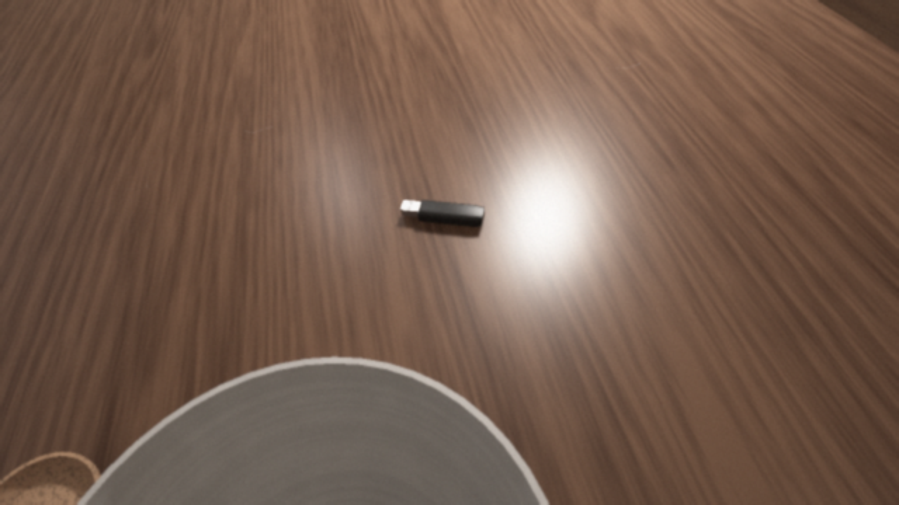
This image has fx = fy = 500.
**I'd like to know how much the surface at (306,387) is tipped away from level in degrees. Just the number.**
74

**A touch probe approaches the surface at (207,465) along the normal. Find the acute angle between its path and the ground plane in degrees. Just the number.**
23

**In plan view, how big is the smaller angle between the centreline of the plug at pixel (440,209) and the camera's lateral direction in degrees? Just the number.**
11

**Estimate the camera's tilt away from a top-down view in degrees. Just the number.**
39

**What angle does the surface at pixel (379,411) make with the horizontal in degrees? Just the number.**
68

